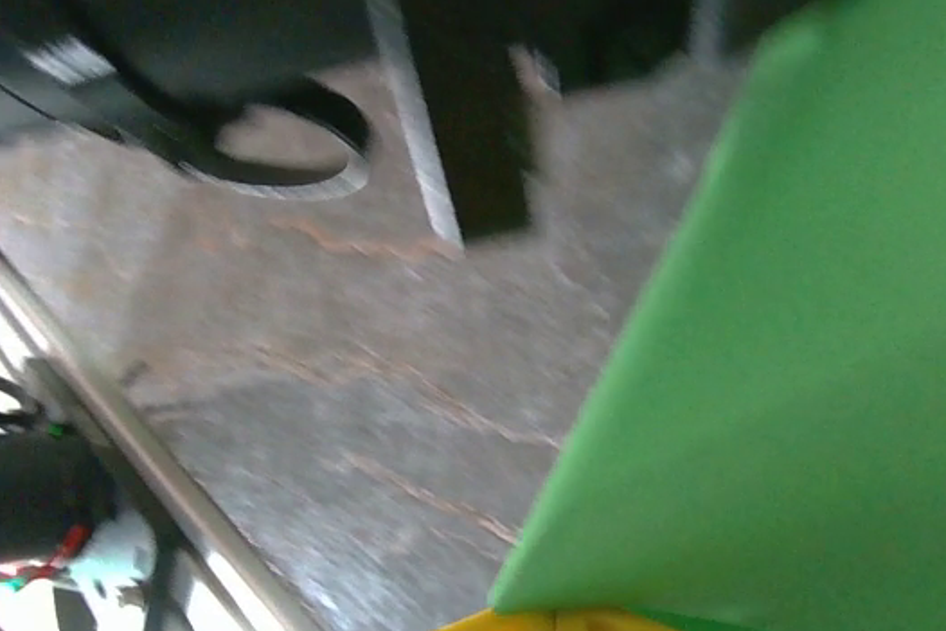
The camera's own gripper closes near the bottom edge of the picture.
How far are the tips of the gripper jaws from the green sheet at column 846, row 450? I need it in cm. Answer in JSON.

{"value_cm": 4.4}

